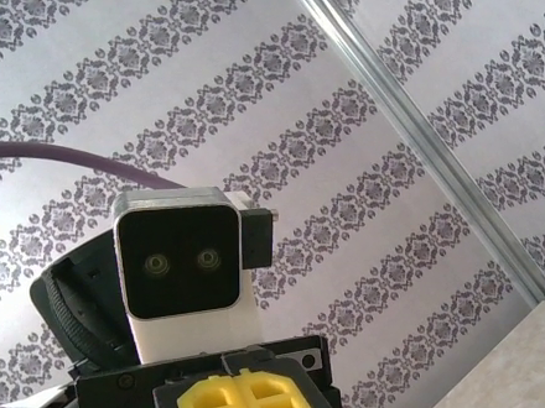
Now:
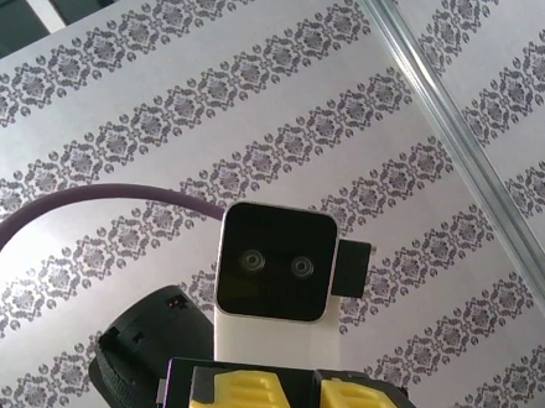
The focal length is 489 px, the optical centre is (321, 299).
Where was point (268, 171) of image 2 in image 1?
[194, 135]
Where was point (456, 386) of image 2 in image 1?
[407, 319]
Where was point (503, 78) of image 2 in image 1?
[409, 12]
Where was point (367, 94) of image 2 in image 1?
[281, 45]
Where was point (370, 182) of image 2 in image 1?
[298, 133]
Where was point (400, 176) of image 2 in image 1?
[326, 123]
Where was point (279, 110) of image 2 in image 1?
[195, 72]
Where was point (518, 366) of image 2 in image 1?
[463, 292]
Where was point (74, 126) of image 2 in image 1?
out of view
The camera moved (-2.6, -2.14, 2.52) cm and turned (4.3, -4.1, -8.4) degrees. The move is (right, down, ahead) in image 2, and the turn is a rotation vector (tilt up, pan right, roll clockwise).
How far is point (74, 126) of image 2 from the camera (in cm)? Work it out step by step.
In image 1: out of view, so can't triangulate
Depth ≈ 73.4 cm
